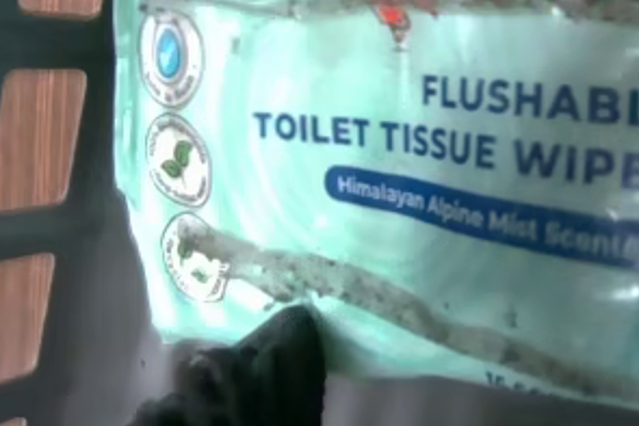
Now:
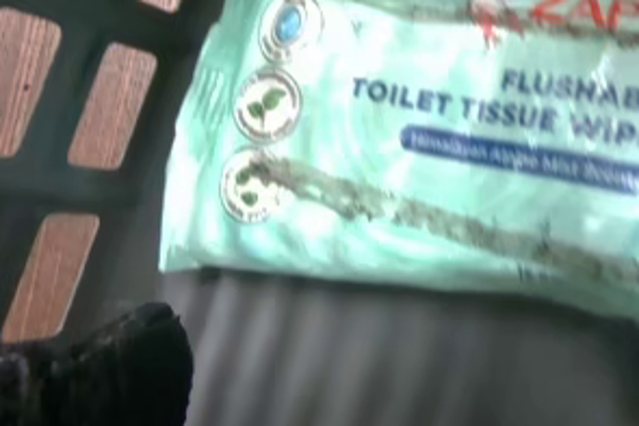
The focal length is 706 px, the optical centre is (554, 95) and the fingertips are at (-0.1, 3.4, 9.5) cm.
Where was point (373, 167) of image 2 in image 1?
[305, 227]
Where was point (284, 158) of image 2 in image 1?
[209, 233]
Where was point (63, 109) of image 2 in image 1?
out of view
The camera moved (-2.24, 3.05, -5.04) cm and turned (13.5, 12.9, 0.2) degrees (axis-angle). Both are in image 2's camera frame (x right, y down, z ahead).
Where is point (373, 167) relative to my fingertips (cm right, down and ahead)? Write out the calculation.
Same point in image 1: (305, 227)
Lens distortion: small
Corrected for the turn = (305, 227) rotated by (-13.5, -12.9, -0.2) degrees = (76, 442)
Shift in x = 76 − 373 = -297 px
Pixels from centre = 76 − 554 = -478 px
Depth = (focal length × move right − pixels from centre × move ahead) / shift = (706 × (-2.24) − (-478) × (-5.04)) / (-297) = (-1581.44 − 2409.12) / (-297) = -3990.56 / (-297) = 13.4 cm
Right of the camera = (x − centre x) × depth / focal length = (373 − 554) × 13.4 / 706 = -3.4 cm
Down from the camera = (y − centre y) × depth / focal length = (167 − 95) × 13.4 / 706 = 1.4 cm
Offset = (right, down, depth) − fingertips = (-3.4, 1.4, 13.4) − (-0.1, 3.4, 9.5) = (-3.3, -2.0, 3.9) cm
Would the fingertips close on that exact spot? no
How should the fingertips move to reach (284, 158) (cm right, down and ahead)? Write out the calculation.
Same point in image 1: (209, 233)
Lens distortion: small
Corrected for the turn = (209, 233) rotated by (-13.5, -12.9, -0.2) degrees = (-61, 460)
Shift in x = -61 − 284 = -345 px
Pixels from centre = -61 − 554 = -615 px
Depth = (focal length × move right − pixels from centre × move ahead) / shift = (706 × (-2.24) − (-615) × (-5.04)) / (-345) = (-1581.44 − 3099.6) / (-345) = -4681.04 / (-345) = 13.6 cm
Right of the camera = (x − centre x) × depth / focal length = (284 − 554) × 13.6 / 706 = -5.2 cm
Down from the camera = (y − centre y) × depth / focal length = (158 − 95) × 13.6 / 706 = 1.2 cm
Offset = (right, down, depth) − fingertips = (-5.2, 1.2, 13.6) − (-0.1, 3.4, 9.5) = (-5.1, -2.2, 4.1) cm
Would the fingertips close on that exact spot? no
